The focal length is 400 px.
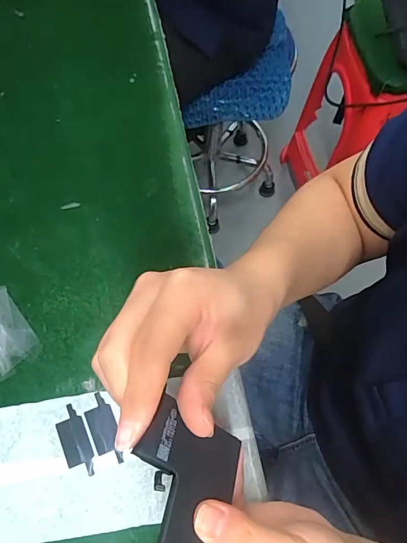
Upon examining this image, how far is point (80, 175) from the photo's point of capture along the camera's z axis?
0.360m

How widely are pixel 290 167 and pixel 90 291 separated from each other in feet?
3.771

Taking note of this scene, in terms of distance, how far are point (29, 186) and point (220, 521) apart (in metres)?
0.309

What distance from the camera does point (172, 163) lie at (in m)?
0.372

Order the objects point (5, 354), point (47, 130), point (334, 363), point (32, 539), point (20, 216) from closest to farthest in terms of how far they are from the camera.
1. point (32, 539)
2. point (5, 354)
3. point (20, 216)
4. point (47, 130)
5. point (334, 363)

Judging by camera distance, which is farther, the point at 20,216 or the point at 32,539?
the point at 20,216

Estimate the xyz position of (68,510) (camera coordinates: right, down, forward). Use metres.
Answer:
(-0.087, 0.155, 0.227)

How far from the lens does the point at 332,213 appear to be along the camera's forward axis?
1.120 feet

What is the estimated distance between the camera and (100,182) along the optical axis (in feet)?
1.175

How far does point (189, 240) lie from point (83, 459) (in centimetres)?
18.5

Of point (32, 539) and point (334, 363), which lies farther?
point (334, 363)

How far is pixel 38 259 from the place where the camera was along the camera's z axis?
1.050ft

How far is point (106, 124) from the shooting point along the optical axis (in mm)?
394

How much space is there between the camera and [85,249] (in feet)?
1.067

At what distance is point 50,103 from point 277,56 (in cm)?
66.5

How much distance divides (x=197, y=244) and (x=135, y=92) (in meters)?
0.175

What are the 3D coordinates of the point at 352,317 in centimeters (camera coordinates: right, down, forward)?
(13.9, 5.0, 38.5)

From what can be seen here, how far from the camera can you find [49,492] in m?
0.233

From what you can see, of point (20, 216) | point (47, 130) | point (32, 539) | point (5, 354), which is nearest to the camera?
point (32, 539)

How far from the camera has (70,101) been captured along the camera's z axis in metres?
0.402

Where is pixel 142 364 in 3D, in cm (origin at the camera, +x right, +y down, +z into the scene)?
(-2.6, 4.1, 16.1)

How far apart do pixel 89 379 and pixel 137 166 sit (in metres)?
0.190
